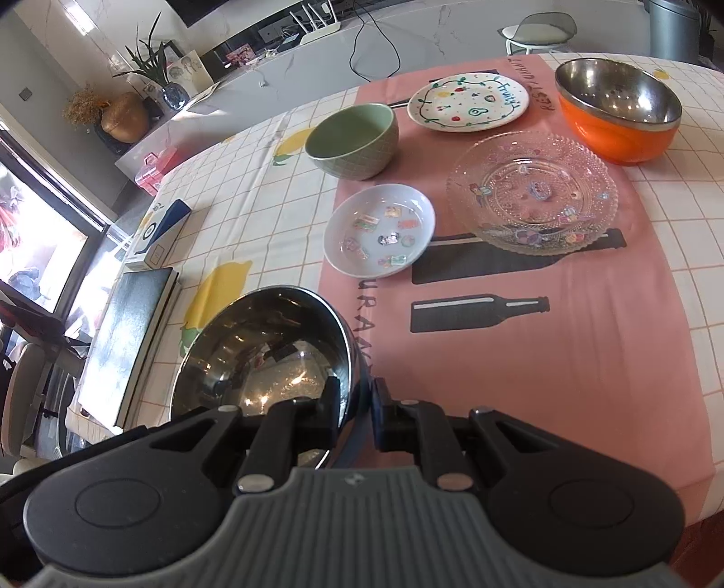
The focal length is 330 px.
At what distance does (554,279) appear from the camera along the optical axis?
21.1cm

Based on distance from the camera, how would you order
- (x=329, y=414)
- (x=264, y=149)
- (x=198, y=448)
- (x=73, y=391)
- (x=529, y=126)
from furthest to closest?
(x=73, y=391) → (x=264, y=149) → (x=529, y=126) → (x=329, y=414) → (x=198, y=448)

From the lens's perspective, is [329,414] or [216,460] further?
[329,414]

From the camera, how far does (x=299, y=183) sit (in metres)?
0.385

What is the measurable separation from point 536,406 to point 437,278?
0.119 metres

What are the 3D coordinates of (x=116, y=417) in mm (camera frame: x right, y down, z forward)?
(-265, 125, 293)

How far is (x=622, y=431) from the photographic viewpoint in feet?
0.483

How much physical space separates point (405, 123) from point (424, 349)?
28.2 centimetres

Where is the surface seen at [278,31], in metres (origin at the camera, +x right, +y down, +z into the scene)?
(-0.383, -1.356, 1.247)

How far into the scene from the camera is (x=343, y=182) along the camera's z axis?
350 mm

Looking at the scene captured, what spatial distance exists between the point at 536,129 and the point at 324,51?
1.306m

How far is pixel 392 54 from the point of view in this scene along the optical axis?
3.759 feet

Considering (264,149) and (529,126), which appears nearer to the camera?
(529,126)

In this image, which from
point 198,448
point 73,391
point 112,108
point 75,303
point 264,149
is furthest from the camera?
point 75,303

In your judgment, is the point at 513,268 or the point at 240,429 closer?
the point at 240,429

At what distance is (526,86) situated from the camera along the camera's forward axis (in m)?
0.320

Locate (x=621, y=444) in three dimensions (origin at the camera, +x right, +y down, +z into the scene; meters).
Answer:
(0.159, 0.084, 0.144)

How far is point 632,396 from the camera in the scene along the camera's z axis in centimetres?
15.3

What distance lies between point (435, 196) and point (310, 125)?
273 mm

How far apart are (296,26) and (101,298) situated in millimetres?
2009

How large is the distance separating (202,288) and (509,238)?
12.70 inches

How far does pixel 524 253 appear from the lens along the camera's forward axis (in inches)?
8.90

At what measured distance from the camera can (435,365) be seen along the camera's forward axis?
0.720 feet
